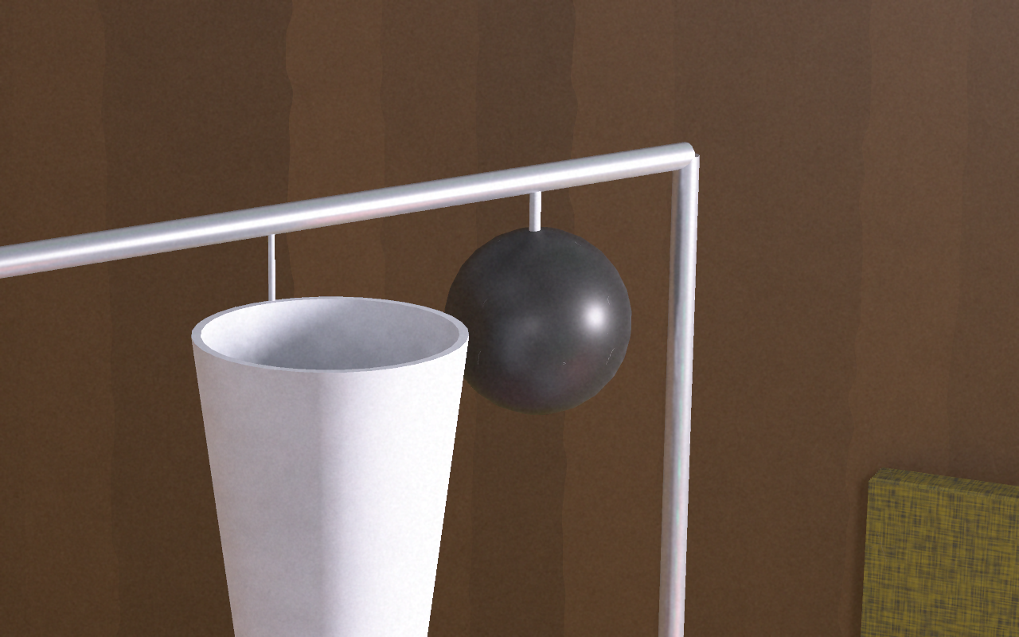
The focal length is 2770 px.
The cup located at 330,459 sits 84.6 cm from the camera.
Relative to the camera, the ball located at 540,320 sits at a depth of 95.2 cm.
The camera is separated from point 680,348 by 102.7 cm.
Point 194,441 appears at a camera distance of 366.4 cm.
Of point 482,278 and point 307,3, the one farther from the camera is point 307,3.
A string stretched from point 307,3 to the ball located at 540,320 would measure 257.8 cm.
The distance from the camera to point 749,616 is 361.9 cm.
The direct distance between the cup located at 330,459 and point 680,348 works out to 21.9 cm.
